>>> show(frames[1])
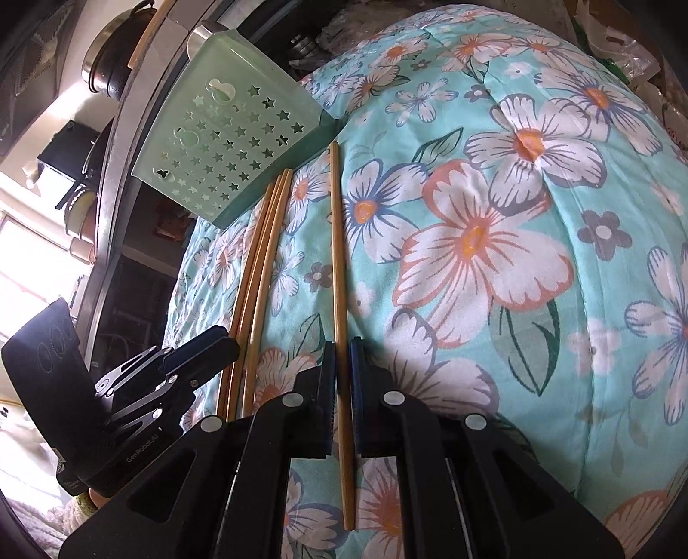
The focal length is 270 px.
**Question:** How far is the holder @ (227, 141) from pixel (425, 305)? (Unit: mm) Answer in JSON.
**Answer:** {"result_mm": 211}

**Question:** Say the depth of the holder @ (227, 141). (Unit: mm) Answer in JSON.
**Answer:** {"result_mm": 192}

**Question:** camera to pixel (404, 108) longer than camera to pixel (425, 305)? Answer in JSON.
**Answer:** {"result": true}

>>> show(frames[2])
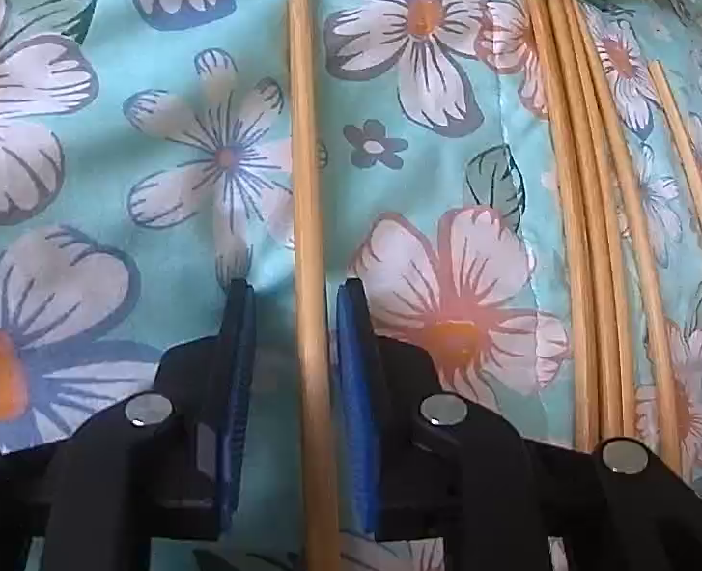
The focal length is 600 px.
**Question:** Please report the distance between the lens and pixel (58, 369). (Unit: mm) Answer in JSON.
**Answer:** {"result_mm": 93}

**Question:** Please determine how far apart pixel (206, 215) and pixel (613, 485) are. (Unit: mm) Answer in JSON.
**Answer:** {"result_mm": 90}

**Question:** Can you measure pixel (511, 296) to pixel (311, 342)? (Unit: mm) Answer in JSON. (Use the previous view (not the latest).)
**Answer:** {"result_mm": 94}

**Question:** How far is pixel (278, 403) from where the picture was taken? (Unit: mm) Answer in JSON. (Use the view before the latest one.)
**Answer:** {"result_mm": 78}

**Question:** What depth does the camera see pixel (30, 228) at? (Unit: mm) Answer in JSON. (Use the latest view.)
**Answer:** {"result_mm": 96}

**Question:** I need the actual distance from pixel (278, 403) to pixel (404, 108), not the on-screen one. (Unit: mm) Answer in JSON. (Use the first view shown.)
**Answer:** {"result_mm": 171}

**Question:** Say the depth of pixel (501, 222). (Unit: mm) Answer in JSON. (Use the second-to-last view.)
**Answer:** {"result_mm": 80}

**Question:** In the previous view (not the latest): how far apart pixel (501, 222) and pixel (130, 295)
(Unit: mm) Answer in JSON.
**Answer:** {"result_mm": 1647}

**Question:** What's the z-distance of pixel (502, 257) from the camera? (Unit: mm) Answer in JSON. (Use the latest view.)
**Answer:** {"result_mm": 161}

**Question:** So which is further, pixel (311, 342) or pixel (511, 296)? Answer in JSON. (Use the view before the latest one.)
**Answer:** {"result": "pixel (311, 342)"}

